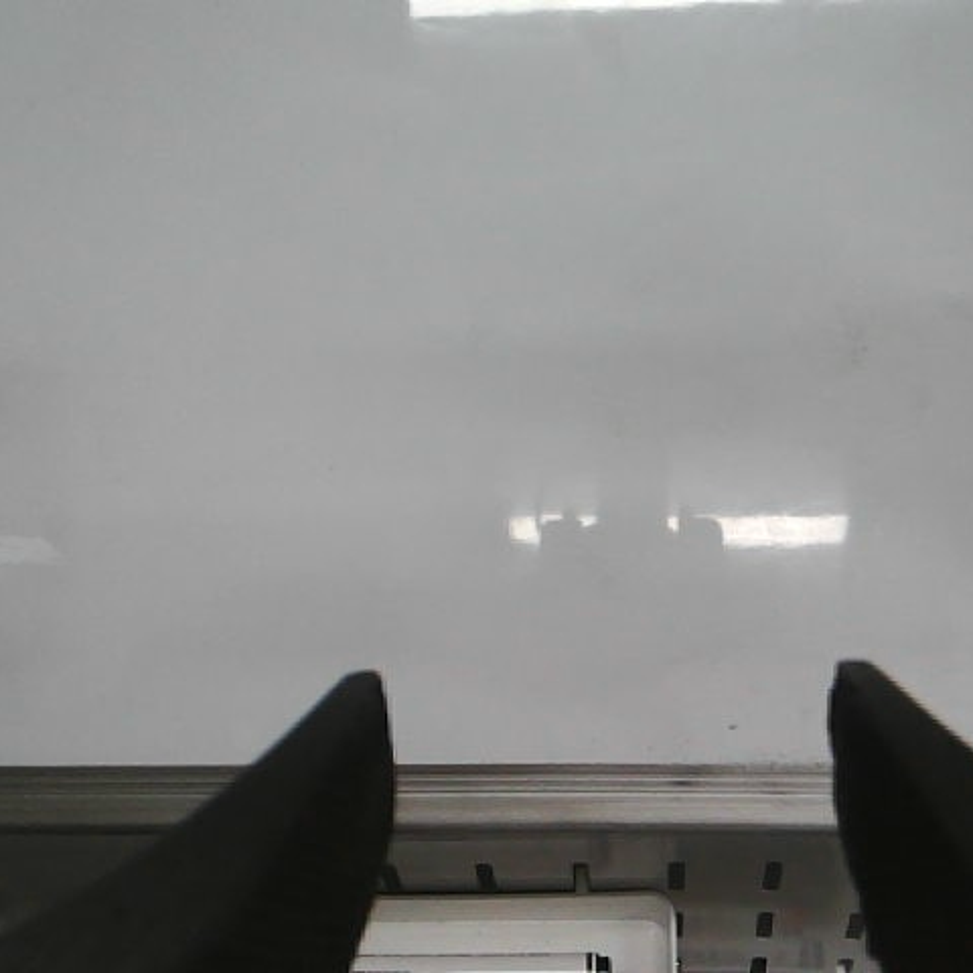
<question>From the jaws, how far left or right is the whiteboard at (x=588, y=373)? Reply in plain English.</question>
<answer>Roughly 0.6 cm to the left.</answer>
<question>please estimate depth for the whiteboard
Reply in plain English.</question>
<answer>That's 30.4 cm.</answer>
